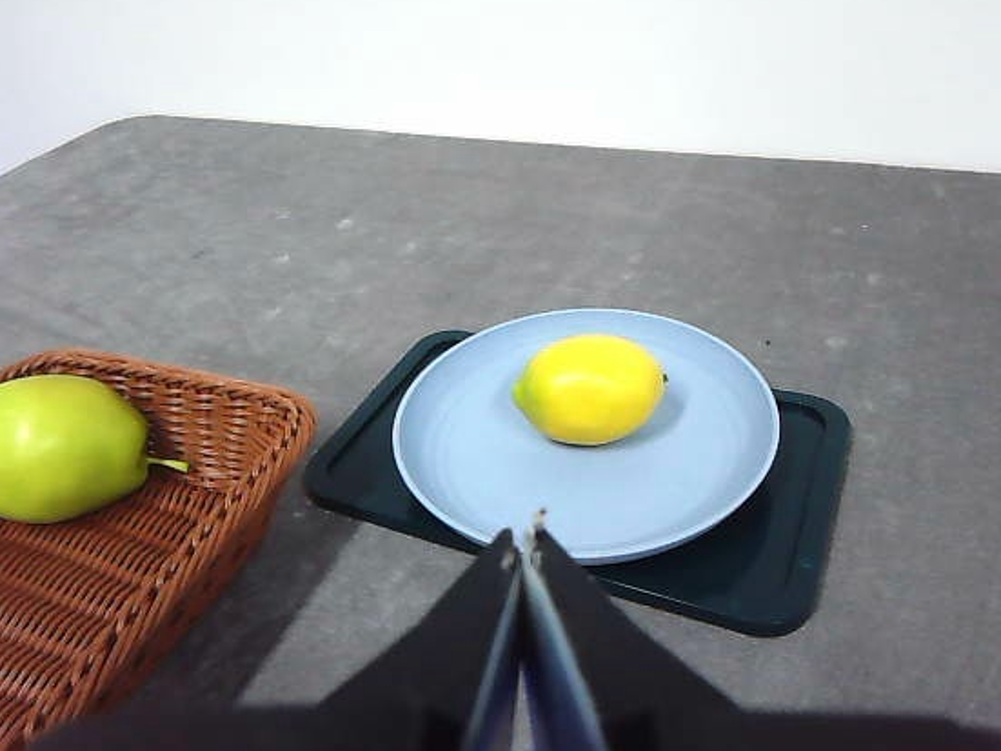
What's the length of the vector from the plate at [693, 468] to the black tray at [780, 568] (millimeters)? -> About 70 mm, straight-line.
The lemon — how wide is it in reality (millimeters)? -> 65 mm
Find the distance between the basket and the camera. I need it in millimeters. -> Estimated at 408 mm.
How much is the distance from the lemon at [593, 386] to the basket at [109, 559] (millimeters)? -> Just about 254 mm.
